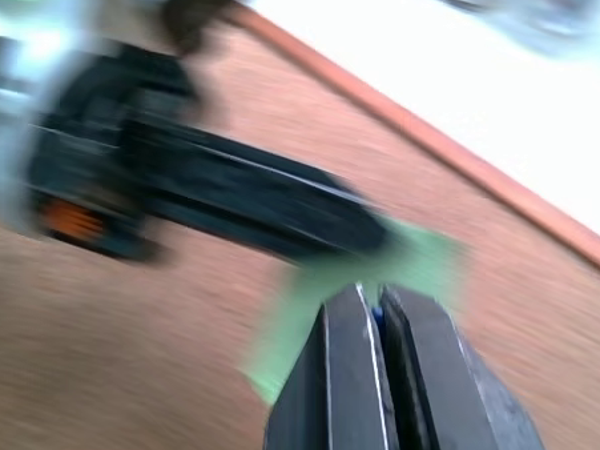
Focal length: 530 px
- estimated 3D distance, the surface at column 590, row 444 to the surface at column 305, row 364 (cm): 16.5
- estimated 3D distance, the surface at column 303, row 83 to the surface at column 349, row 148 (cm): 5.7
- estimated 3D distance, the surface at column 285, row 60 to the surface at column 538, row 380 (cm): 22.1
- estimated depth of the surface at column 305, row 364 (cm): 7.2
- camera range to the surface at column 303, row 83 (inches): 12.0
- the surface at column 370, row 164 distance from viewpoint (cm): 26.6
